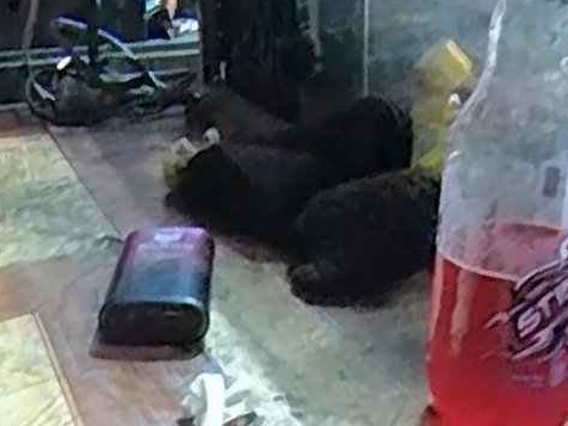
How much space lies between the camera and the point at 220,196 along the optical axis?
1.816 ft

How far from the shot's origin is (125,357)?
391 millimetres

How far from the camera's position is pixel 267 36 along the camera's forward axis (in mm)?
722

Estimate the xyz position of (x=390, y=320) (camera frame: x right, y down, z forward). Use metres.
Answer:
(0.049, 0.049, 0.436)

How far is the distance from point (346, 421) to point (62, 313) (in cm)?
15.3

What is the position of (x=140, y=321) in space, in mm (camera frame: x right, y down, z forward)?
(-62, 47, 396)

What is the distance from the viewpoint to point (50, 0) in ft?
2.706

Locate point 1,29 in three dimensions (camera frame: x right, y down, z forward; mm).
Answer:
(-277, -181, 889)

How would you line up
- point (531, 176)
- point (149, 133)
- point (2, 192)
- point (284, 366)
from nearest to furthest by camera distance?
point (531, 176) < point (284, 366) < point (2, 192) < point (149, 133)

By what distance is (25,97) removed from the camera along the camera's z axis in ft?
2.714

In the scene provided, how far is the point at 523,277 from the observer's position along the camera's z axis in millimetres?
312

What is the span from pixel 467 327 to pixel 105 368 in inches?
5.91

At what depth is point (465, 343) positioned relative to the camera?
32.7 cm

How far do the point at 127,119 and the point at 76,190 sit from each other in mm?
195

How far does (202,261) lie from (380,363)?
10.1 centimetres

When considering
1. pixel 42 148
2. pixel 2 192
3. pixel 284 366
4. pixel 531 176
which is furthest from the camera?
pixel 42 148

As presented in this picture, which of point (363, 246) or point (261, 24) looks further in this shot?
point (261, 24)

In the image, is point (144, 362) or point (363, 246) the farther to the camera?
point (363, 246)

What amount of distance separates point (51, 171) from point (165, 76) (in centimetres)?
25.8

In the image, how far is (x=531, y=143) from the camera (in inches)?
13.67

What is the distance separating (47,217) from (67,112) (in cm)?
23.9

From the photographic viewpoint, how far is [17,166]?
64.0 centimetres

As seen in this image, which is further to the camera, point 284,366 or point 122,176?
point 122,176
